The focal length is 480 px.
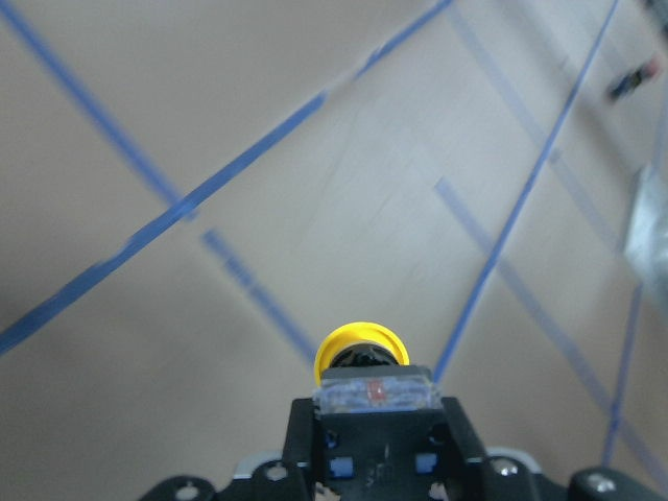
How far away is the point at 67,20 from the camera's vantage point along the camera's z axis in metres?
0.373

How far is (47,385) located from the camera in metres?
0.282

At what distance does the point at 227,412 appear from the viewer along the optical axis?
1.154 feet

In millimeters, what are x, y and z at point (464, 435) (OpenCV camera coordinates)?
(34, 49, 129)

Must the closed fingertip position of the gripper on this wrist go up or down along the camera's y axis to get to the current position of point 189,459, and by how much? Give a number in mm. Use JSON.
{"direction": "down", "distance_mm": 81}

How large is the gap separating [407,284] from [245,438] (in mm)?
208

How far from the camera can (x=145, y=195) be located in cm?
36.4

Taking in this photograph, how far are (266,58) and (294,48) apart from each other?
1.56 inches

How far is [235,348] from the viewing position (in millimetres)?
371

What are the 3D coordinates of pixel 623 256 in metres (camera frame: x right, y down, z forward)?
(0.398, 0.005, 0.671)

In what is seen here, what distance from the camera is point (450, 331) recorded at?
0.482 meters

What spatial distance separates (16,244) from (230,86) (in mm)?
223

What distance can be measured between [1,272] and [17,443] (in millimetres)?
98

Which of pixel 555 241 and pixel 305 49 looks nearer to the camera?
pixel 305 49

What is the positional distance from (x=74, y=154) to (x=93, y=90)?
0.199ft

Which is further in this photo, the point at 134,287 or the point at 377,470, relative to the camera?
the point at 134,287

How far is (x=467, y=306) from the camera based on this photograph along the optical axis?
503 millimetres

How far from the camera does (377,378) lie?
0.147 metres

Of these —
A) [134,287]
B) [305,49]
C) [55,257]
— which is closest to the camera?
[55,257]

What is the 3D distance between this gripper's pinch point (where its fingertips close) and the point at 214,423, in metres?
0.218

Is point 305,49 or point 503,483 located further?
point 305,49

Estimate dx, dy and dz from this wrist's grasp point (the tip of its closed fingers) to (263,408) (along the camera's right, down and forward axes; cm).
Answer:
(-6.9, 6.3, 21.3)

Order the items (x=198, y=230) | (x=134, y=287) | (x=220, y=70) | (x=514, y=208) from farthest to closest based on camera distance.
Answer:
1. (x=514, y=208)
2. (x=220, y=70)
3. (x=198, y=230)
4. (x=134, y=287)

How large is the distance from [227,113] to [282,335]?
202 mm

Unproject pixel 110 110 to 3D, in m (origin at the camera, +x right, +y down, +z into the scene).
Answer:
(-0.174, -0.109, 0.370)

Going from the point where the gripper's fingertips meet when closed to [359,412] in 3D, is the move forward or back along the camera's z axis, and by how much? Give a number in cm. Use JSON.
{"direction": "back", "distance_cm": 3.1}

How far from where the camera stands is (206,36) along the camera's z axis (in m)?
0.434
